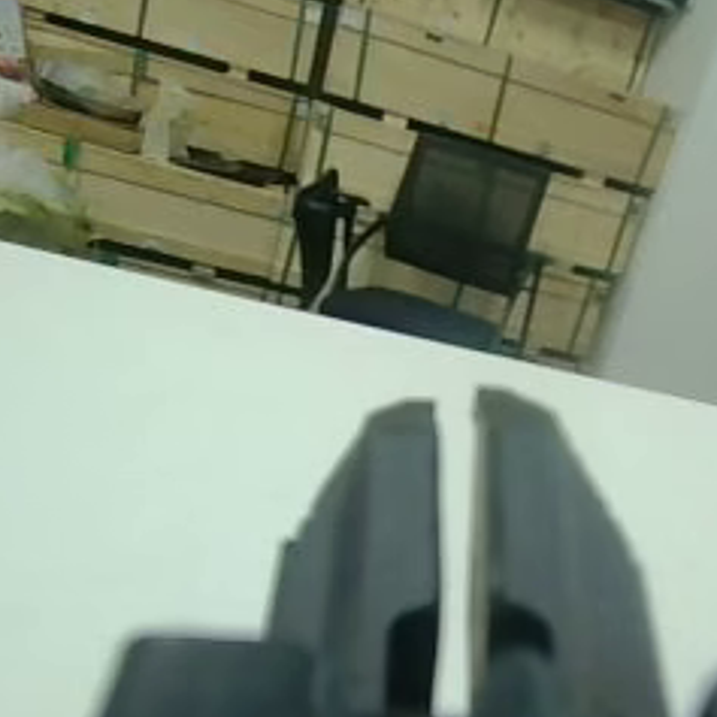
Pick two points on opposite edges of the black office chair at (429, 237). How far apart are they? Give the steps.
Actual size: about 61.9 cm
Endpoints: (295, 219), (532, 252)
Size in pixels = sqrt((532 - 295)^2 + (252 - 219)^2) = 239 px
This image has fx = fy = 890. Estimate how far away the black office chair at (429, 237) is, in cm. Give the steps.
Distance = focal length * actual size / size in pixels = 890 * 61.9 / 239 = 230.5 cm
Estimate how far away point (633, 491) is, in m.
0.487
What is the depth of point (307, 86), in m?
2.412
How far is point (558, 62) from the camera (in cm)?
258.7
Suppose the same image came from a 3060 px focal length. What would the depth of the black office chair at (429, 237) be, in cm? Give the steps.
Distance = focal length * actual size / size in pixels = 3060 * 61.9 / 239 = 792.5 cm
